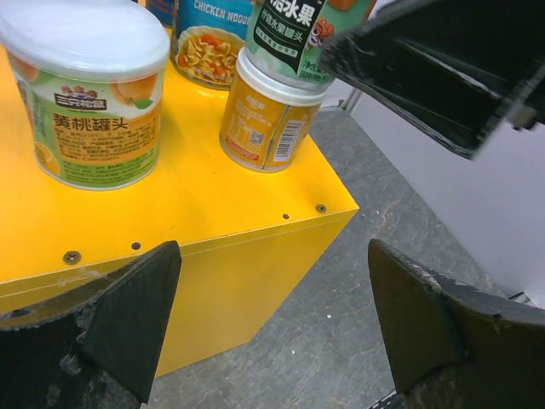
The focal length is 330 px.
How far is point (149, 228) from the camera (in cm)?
19.8
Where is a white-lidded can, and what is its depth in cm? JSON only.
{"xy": [88, 59], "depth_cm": 14.5}
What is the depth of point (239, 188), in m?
0.242
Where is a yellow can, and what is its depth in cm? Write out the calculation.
Location: (269, 114)
Opposite edges: (228, 99), (303, 138)
Size in pixels = sqrt((303 - 228)^2 + (138 - 99)^2) = 85 px
Physical size: about 6.2 cm
Depth = focal length * physical size / size in pixels = 330 * 6.2 / 85 = 24.1 cm
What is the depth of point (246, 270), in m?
0.273
